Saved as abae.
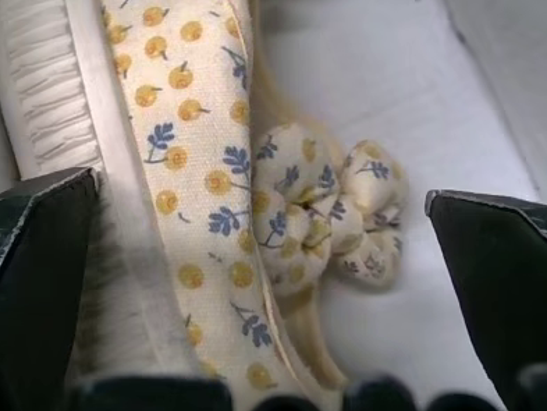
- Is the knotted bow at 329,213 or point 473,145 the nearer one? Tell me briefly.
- The knotted bow at 329,213.
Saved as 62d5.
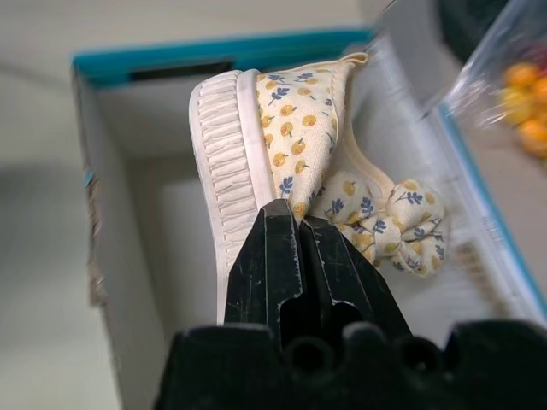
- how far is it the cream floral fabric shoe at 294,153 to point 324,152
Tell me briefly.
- My estimate is 1.0 cm.
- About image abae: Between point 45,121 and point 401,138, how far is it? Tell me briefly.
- My estimate is 9.6 cm.
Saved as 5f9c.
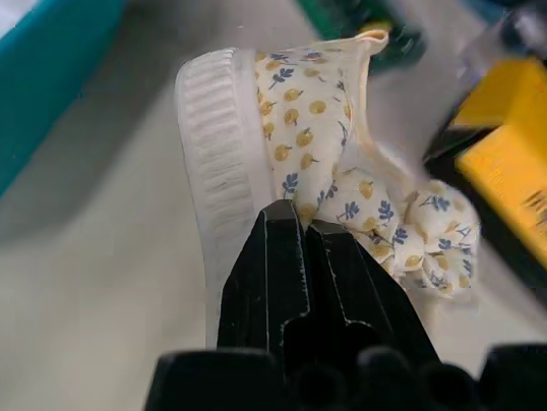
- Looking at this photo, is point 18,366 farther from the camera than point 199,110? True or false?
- True
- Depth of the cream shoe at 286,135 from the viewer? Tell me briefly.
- Roughly 12.0 cm from the viewpoint.
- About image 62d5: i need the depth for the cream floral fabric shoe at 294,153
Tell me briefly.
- It's about 11.7 cm away.
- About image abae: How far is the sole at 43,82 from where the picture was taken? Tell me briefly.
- Around 10.9 cm.
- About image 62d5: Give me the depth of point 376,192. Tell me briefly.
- Point 376,192 sits about 13.3 cm away.
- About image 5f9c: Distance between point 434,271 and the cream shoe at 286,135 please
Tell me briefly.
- Somewhere around 6.1 cm.
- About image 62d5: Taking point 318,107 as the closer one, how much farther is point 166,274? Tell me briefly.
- By about 7.0 cm.
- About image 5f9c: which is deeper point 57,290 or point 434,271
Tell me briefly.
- It's point 57,290.
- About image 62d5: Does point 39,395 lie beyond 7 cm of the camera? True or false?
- True
